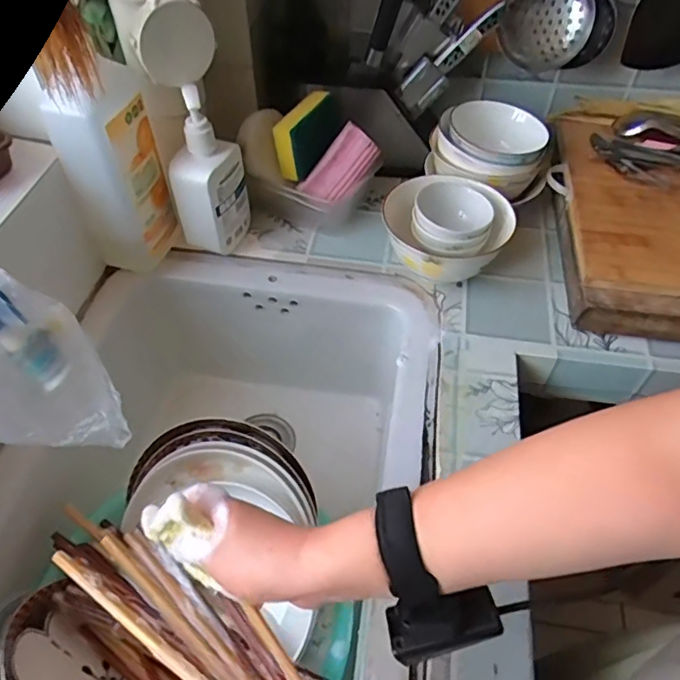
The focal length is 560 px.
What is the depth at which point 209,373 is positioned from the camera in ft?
2.67

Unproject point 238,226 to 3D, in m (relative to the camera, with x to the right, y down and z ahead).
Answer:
(-0.130, -0.144, 0.713)

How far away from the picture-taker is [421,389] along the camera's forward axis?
59.8cm

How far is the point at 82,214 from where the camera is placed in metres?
0.63

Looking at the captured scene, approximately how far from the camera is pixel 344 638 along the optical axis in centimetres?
50.8

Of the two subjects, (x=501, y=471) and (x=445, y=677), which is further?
(x=445, y=677)

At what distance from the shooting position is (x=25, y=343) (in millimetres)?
371

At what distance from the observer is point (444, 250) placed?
636 millimetres

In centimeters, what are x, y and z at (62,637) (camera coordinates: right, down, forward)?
(-24.6, 26.4, 49.6)

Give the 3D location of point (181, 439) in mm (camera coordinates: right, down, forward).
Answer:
(-163, 102, 578)

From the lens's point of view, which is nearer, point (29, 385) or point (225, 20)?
point (29, 385)

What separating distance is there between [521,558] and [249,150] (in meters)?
0.56

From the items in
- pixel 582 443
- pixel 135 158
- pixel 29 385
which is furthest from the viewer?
pixel 135 158

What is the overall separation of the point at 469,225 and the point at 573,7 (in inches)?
12.62

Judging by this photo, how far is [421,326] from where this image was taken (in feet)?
2.15

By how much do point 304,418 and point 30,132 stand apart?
476 mm

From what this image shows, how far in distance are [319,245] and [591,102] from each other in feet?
1.49

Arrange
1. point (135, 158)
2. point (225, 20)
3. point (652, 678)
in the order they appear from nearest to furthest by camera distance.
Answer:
point (652, 678)
point (135, 158)
point (225, 20)

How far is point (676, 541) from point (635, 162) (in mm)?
596

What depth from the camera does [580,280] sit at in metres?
0.62

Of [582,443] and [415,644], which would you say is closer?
[582,443]

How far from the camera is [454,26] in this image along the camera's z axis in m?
0.72

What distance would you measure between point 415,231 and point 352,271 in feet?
0.35
